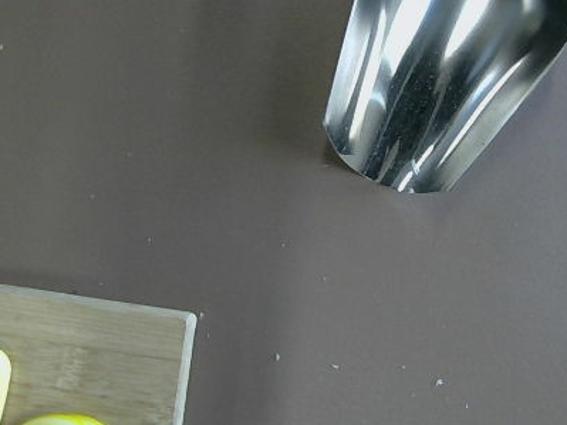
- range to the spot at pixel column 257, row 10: 0.329 meters
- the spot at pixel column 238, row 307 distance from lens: 0.334 meters
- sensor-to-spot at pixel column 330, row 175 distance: 0.327 meters
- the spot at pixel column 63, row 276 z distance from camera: 0.343 meters
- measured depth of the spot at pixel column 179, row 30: 0.333 meters
